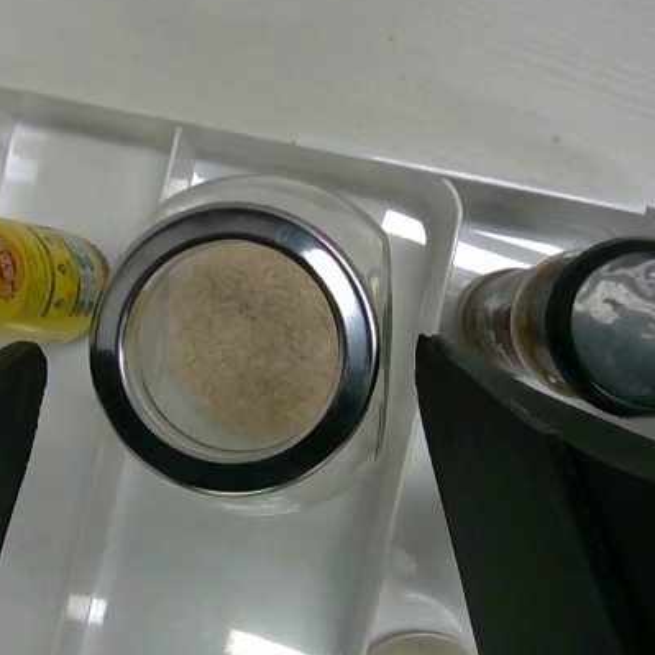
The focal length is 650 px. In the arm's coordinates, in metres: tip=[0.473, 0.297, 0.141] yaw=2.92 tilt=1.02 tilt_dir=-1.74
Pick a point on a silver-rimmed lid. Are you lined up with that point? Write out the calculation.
Silver-rimmed lid: at (206, 468)
Where the gripper would land if lowered straight down: (262, 357)
Error right in the picture ≈ -0.004 m
Error up in the picture ≈ -0.024 m
Picture right, in the arm's axes = (cos(yaw), sin(yaw)) = (cos(2.92), sin(2.92)) = (-0.976, 0.220)
Picture up, in the arm's axes = (-sin(yaw), cos(yaw)) = (-0.220, -0.976)
Move = error right · picture right + error up · picture up = -0.004 · (-0.976, 0.220) + (-0.024) · (-0.220, -0.976) = (0.009, 0.023) m
New position = tip + move = (0.473, 0.297) + (0.009, 0.023) = (0.482, 0.320) m
Length of the move = √(0.009² + 0.023²) = 0.025 m
Lined up (within 0.02 m)? 0.025 ≥ 0.02, so no
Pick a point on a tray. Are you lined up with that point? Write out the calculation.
Tray: at (122, 567)
Where the gripper would land if lowered straight down: (262, 357)
Error right in the picture ≈ -0.056 m
Error up in the picture ≈ -0.080 m
Picture right, in the arm's axes = (cos(yaw), sin(yaw)) = (cos(2.92), sin(2.92)) = (-0.976, 0.220)
Picture up, in the arm's axes = (-sin(yaw), cos(yaw)) = (-0.220, -0.976)
Move = error right · picture right + error up · picture up = -0.056 · (-0.976, 0.220) + (-0.080) · (-0.220, -0.976) = (0.072, 0.066) m
New position = tip + move = (0.473, 0.297) + (0.072, 0.066) = (0.545, 0.363) m
Length of the move = √(0.072² + 0.066²) = 0.098 m
Lined up (within 0.02 m)? 0.098 ≥ 0.02, so no
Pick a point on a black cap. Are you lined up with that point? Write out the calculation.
Black cap: at (639, 312)
Where the gripper would land if lowered straight down: (262, 357)
Error right in the picture ≈ 0.091 m
Error up in the picture ≈ 0.008 m
Picture right, in the arm's axes = (cos(yaw), sin(yaw)) = (cos(2.92), sin(2.92)) = (-0.976, 0.220)
Picture up, in the arm's axes = (-sin(yaw), cos(yaw)) = (-0.220, -0.976)
Move = error right · picture right + error up · picture up = 0.091 · (-0.976, 0.220) + 0.008 · (-0.220, -0.976) = (-0.091, 0.012) m
New position = tip + move = (0.473, 0.297) + (-0.091, 0.012) = (0.382, 0.309) m
Length of the move = √((-0.091)² + 0.012²) = 0.092 m
Lined up (within 0.02 m)? 0.092 ≥ 0.02, so no
